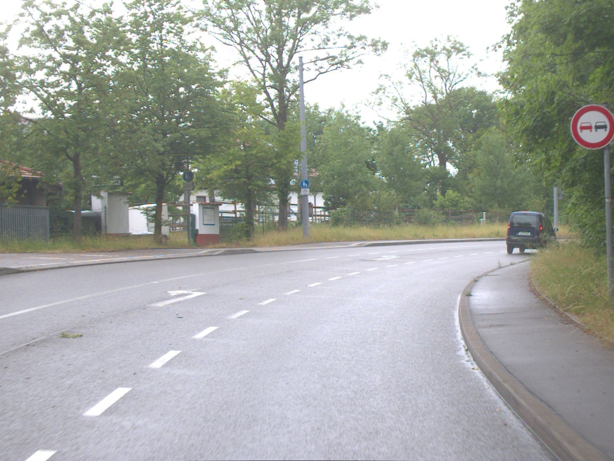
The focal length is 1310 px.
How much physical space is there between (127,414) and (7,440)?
1.31 m

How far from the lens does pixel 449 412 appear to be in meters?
10.4

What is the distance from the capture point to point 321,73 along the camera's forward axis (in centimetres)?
6872

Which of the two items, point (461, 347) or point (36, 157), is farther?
point (36, 157)

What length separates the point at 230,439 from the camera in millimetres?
8906

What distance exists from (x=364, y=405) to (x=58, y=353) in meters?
4.26

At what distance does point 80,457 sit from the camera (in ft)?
26.5

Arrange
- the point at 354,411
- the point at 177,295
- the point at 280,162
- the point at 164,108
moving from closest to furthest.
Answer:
the point at 354,411, the point at 177,295, the point at 164,108, the point at 280,162

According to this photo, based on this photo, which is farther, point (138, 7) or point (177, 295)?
point (138, 7)

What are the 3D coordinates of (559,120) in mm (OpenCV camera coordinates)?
(4452, -1933, 23235)

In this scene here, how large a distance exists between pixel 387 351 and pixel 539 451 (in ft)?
20.5

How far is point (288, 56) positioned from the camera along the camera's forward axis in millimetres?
64545

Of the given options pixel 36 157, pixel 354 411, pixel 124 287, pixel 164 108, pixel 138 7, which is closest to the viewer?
pixel 354 411

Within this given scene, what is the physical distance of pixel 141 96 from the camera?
4206cm

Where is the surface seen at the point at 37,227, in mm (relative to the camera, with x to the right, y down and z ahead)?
(-9082, -113, 44181)

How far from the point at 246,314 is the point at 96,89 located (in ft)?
75.0

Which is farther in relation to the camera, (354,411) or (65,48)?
(65,48)

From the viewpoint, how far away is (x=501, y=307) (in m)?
20.5

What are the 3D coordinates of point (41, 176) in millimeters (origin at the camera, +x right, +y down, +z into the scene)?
(-9640, -1957, 47621)

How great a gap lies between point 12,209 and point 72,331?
27.5m

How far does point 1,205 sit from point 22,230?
5.55ft

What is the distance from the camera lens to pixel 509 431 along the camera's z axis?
937 centimetres

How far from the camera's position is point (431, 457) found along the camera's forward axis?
27.7ft
